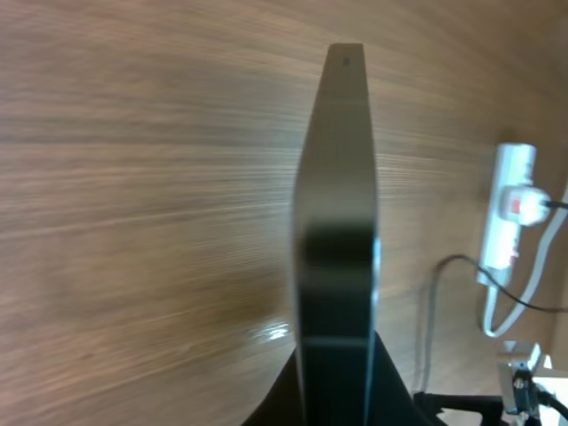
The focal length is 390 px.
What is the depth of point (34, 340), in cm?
21.0
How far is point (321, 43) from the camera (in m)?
0.30
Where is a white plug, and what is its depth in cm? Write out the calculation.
Pixel: (523, 208)
Edges: (501, 203), (548, 207)
Span in pixels = sqrt((548 - 501)^2 + (207 - 203)^2) = 47 px
Physical span: about 6.1 cm
Distance from the camera = focal length * physical span / span in pixels = 390 * 6.1 / 47 = 50.6 cm
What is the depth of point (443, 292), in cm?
49.6
